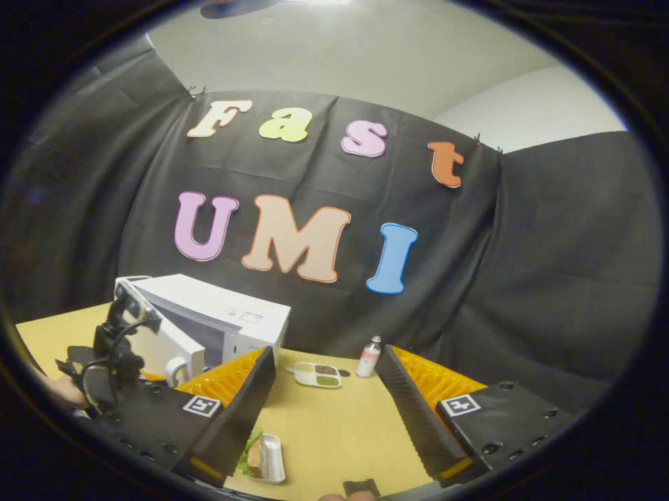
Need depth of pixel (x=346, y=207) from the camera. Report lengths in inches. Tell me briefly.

Its depth is about 34.3 inches.

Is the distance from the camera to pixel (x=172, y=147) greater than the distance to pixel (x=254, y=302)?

yep

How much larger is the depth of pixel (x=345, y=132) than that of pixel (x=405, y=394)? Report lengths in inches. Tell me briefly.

31.7 inches.

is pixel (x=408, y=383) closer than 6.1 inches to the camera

yep

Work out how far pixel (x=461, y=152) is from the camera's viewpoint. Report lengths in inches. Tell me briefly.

That's 38.1 inches.

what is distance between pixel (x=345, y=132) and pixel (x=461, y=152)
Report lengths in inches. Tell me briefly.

Just about 25.6 inches.

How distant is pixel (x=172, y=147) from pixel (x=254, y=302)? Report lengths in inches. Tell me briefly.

The distance is about 37.5 inches.

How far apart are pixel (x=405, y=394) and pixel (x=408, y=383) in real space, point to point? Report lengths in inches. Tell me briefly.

Best guess: 0.3 inches.

